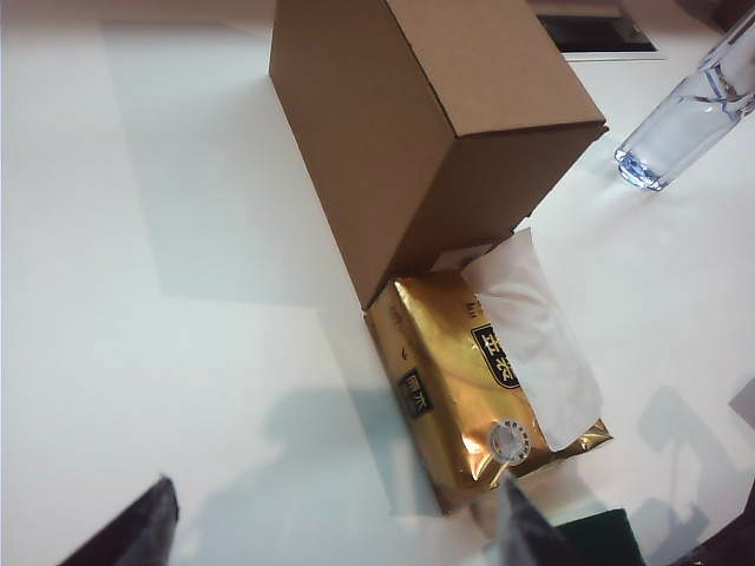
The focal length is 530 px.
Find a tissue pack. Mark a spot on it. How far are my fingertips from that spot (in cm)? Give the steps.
Where the fingertips would meet: pixel (335, 498), depth ≈ 9.5 cm
Tissue pack: pixel (470, 418), depth ≈ 29.7 cm
Forward = object depth − fingertip depth = 29.7 − 9.5 = 20.2 cm
Right of the fingertips ≈ 5.5 cm
Down from the fingertips ≈ 3.6 cm
Straight-line distance = √(forward² + right² + down²) = √(20.2² + 5.5² + 3.6²) = 21.2 cm
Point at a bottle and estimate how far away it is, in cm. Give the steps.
Pixel: (711, 100)
Edges: (679, 83), (728, 131)
Apparent span = √((728 − 679)² + (131 − 83)²) = 69 px
Actual span ≈ 6.1 cm
Depth = focal length × actual span / apparent span = 530 × 6.1 / 69 = 46.9 cm
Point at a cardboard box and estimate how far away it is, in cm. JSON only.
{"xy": [439, 114], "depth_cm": 23.9}
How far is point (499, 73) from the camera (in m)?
0.260
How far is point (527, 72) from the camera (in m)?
0.267
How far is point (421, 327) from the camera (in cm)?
31.6
